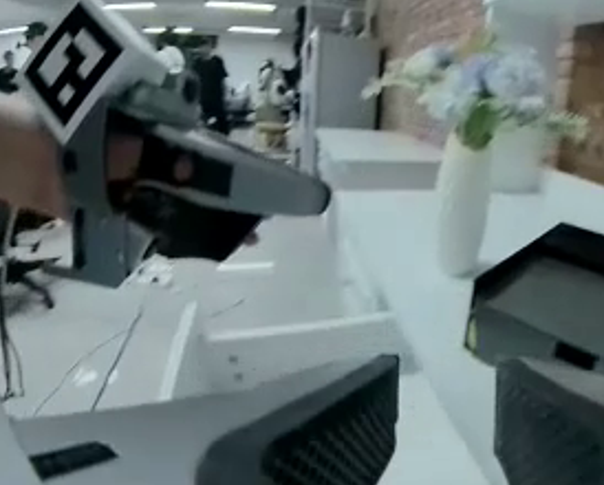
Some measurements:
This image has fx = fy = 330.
Operator: Say the depth of pixel (184, 179).
Robot: approx. 210 millimeters
Operator: camera to the black tray @ (598, 305) distance pls
Robot: approx. 219 millimeters
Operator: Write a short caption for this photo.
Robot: Grippers working near an open white drawer
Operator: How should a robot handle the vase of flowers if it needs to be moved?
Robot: Grip the body of the vase gently and keep it upright so the flowers don't spill out.
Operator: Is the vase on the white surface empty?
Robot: No, it holds flowers.
